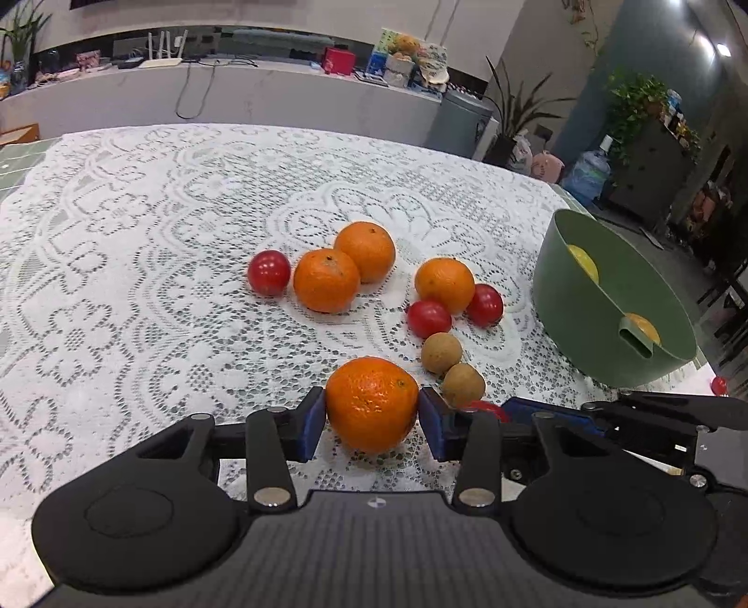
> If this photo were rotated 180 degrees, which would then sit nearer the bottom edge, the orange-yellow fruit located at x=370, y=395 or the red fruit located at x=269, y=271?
the red fruit
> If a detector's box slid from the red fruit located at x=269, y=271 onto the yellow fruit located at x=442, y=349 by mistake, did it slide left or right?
right
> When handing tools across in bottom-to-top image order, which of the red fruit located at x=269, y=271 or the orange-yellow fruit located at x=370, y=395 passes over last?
the red fruit
